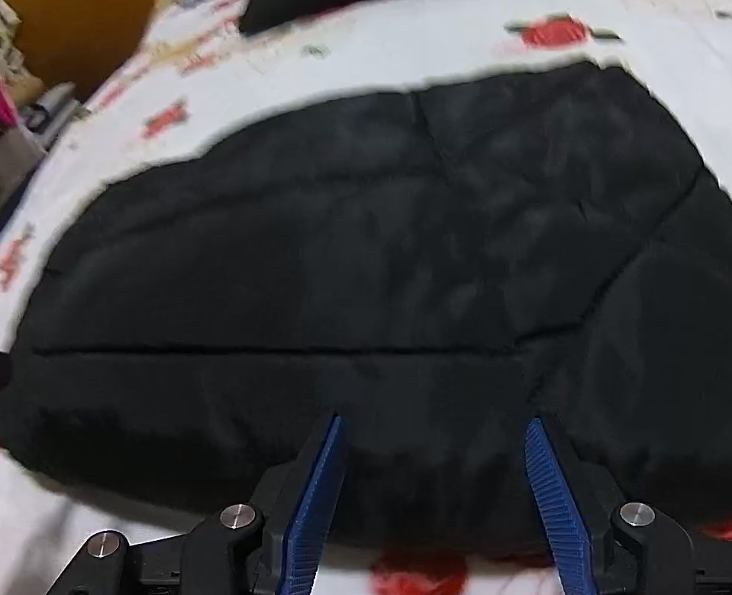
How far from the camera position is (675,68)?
0.36 meters

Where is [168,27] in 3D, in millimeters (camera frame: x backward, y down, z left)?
(-1126, -779, 608)

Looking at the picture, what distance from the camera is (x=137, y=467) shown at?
0.19 m

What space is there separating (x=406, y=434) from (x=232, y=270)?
0.348 ft

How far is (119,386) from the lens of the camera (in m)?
0.19

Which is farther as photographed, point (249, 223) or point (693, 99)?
point (693, 99)

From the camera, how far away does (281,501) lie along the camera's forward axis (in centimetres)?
8.2

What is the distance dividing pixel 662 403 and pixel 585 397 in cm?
2.6

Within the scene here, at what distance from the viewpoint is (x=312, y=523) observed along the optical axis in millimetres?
81

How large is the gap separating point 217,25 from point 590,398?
1.17 meters

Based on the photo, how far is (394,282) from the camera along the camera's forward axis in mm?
173

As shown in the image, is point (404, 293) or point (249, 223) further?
point (249, 223)

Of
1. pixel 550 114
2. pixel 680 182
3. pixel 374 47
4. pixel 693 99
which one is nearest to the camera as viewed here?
pixel 680 182

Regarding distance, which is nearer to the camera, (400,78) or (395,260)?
(395,260)

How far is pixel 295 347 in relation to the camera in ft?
0.56

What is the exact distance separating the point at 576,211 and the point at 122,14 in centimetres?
162.5

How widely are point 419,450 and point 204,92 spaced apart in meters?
0.71

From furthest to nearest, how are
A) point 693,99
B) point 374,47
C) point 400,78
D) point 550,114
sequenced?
point 374,47, point 400,78, point 693,99, point 550,114

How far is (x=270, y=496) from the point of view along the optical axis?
8.5cm

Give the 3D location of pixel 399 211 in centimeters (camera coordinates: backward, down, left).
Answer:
(-18.8, -3.5, -1.3)

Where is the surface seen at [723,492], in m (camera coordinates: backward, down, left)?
(-0.112, 0.066, -0.117)

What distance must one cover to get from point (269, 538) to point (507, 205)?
0.495 feet

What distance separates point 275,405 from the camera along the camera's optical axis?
165 millimetres
